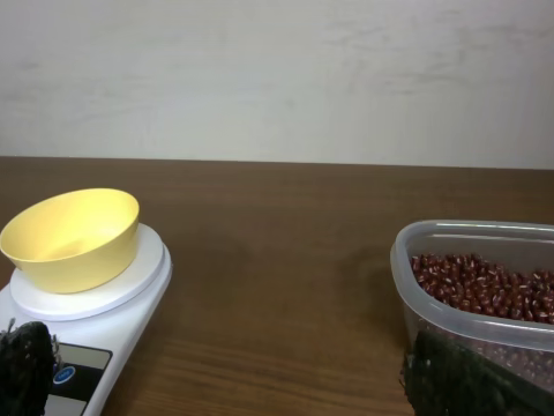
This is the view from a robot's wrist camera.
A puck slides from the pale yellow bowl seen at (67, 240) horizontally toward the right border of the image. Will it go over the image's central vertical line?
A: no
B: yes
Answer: B
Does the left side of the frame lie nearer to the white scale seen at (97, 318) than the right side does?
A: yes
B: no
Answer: A
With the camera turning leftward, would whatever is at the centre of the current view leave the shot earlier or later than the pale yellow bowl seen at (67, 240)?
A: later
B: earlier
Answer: B
